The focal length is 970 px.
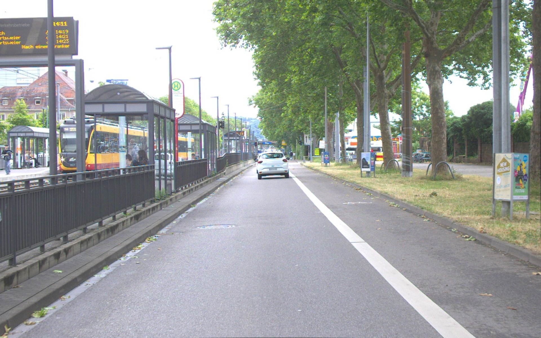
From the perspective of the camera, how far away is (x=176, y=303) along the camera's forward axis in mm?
9803

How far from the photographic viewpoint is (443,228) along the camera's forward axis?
17.2 m

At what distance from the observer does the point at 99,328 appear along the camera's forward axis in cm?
843

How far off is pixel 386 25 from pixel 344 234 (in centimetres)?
3239

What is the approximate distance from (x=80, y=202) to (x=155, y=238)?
3374 mm

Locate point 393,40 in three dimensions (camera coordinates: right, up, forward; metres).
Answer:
(6.21, 6.17, 48.16)

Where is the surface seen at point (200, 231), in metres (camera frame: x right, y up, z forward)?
(-1.32, -1.27, 18.69)

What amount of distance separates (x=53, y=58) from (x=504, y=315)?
30.8 ft

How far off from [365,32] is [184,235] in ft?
119

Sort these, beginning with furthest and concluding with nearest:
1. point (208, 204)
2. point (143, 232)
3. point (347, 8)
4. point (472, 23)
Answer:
point (347, 8) > point (472, 23) > point (208, 204) > point (143, 232)

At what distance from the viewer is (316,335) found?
7.94 meters

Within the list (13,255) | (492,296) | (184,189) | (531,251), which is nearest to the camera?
(492,296)

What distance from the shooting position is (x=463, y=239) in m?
15.4

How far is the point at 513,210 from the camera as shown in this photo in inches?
712

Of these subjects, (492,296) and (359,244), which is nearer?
(492,296)

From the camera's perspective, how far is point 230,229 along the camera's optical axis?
743 inches

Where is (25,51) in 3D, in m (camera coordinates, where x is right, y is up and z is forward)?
(-3.94, 1.83, 15.65)

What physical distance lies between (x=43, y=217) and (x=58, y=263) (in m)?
0.60

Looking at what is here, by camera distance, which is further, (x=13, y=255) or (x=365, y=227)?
(x=365, y=227)

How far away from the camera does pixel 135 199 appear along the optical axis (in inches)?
763

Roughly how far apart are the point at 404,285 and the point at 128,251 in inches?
209

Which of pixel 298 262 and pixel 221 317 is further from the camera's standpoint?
pixel 298 262

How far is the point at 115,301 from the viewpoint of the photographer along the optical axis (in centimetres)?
1000
